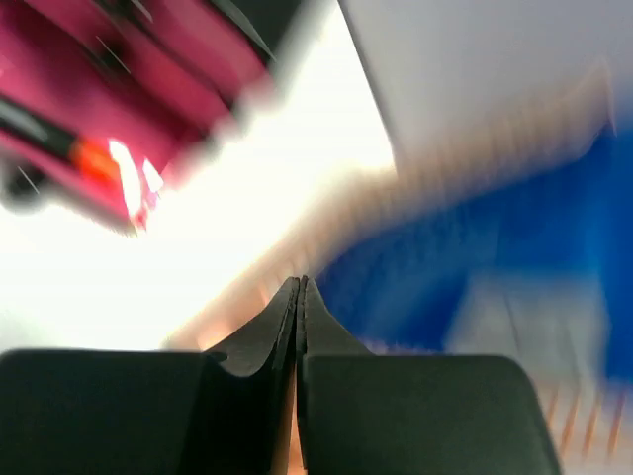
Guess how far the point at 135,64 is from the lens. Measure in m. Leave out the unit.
0.261
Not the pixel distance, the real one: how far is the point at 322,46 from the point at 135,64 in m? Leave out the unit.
0.309
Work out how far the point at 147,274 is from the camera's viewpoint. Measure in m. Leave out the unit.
0.343
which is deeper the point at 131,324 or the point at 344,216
point at 344,216
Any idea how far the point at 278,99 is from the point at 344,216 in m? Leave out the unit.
0.158
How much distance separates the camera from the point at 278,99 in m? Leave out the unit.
0.452
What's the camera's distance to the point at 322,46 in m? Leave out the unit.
0.505
